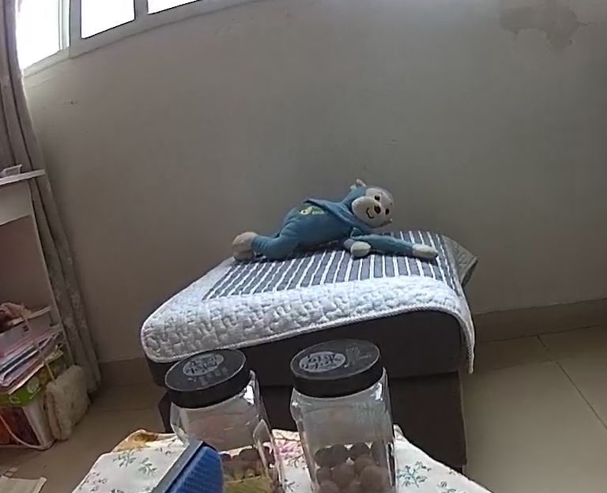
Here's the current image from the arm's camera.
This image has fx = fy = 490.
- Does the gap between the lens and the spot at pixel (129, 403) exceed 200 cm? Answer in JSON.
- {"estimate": false}
